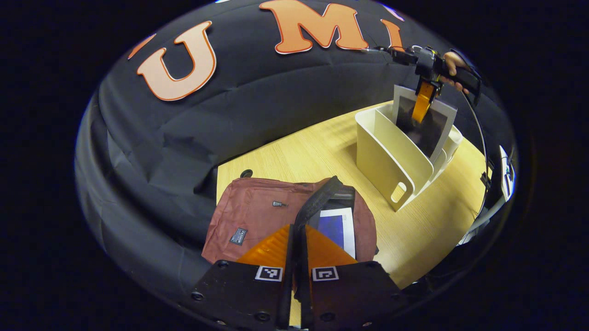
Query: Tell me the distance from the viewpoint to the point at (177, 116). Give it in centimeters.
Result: roughly 39.8 cm
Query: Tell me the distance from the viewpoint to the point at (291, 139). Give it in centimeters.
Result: roughly 65.1 cm
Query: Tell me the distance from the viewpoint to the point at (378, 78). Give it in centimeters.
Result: roughly 49.6 cm
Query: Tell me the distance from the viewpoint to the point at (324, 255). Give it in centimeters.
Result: roughly 8.4 cm
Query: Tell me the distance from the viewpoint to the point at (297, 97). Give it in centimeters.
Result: roughly 50.3 cm
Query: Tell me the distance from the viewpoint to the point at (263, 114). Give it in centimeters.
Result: roughly 52.5 cm
